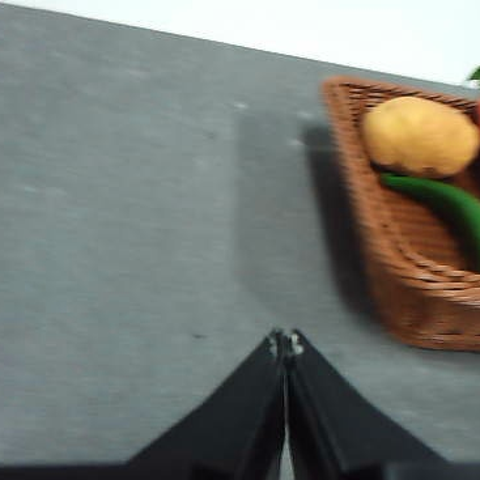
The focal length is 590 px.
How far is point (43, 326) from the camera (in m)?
0.285
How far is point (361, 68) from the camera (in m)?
0.768
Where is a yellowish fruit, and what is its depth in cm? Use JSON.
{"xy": [413, 136], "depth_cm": 45.9}
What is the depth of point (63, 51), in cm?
59.4
